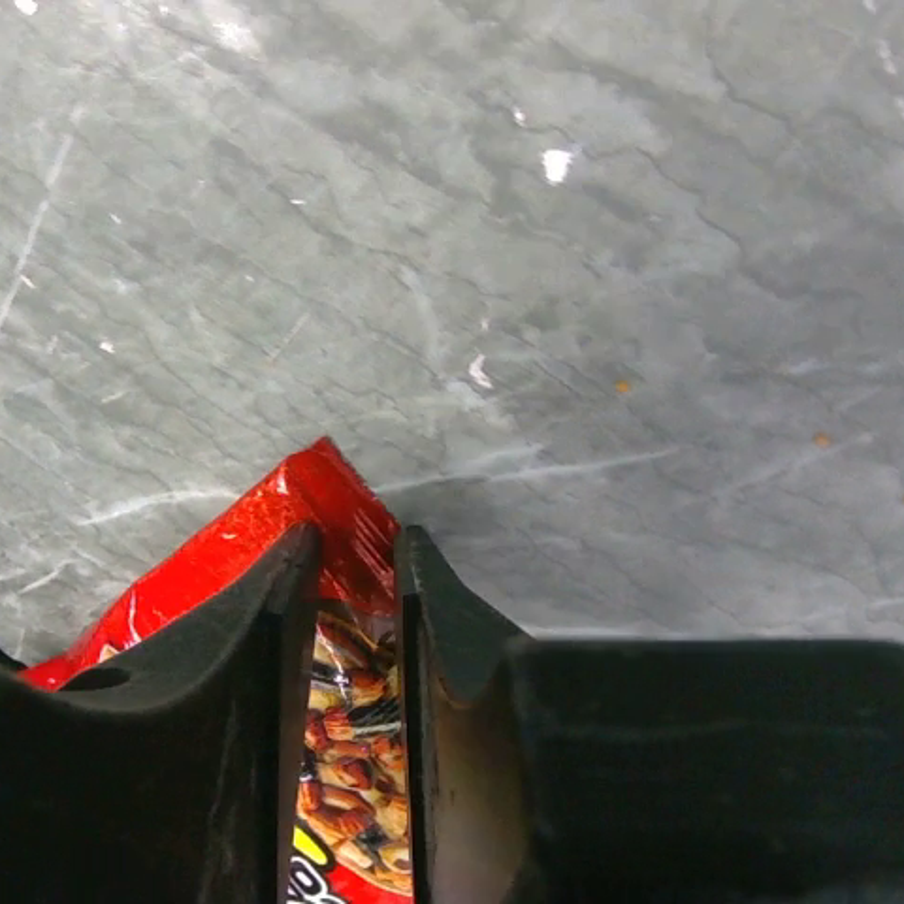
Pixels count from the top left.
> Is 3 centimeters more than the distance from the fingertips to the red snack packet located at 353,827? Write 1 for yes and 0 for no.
0
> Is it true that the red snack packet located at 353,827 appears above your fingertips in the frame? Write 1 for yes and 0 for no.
0
